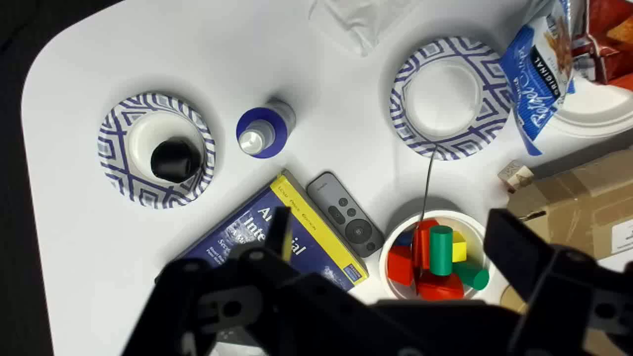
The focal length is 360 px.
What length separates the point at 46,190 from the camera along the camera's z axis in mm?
527

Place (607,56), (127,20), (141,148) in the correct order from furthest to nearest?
(141,148)
(127,20)
(607,56)

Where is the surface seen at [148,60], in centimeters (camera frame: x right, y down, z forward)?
(-22.2, -15.6, 47.5)

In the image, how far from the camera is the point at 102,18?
462 mm

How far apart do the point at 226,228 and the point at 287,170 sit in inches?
4.46

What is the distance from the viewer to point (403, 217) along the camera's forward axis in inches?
20.76

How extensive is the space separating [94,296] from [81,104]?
0.301m

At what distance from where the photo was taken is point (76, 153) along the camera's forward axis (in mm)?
511

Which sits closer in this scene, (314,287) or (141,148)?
(314,287)

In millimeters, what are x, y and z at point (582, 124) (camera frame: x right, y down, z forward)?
(347, -72, 477)

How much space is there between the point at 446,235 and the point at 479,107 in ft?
0.569

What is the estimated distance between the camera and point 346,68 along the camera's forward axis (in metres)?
0.473

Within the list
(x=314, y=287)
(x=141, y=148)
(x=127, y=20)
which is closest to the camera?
(x=314, y=287)

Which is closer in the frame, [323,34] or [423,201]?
[323,34]

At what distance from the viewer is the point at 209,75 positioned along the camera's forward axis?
0.479 metres

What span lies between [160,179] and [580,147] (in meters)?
0.583

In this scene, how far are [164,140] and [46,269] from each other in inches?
11.43

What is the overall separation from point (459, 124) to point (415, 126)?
60mm

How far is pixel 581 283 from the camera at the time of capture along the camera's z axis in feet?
0.309

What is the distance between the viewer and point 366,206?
1.719 feet

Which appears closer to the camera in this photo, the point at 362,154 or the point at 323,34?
the point at 323,34

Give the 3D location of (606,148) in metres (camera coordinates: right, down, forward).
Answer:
(0.392, -0.043, 0.494)

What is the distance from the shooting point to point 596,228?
1.498ft
